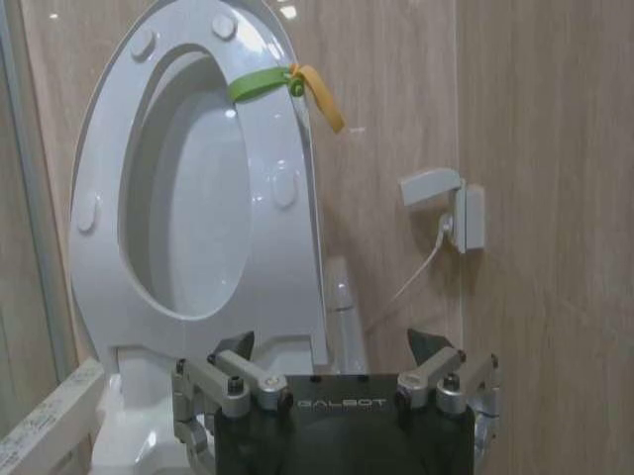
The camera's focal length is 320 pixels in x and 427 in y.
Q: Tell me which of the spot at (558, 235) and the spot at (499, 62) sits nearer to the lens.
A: the spot at (558, 235)
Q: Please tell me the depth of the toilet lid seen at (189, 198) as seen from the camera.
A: approximately 527 millimetres
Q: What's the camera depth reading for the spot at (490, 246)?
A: approximately 605 millimetres
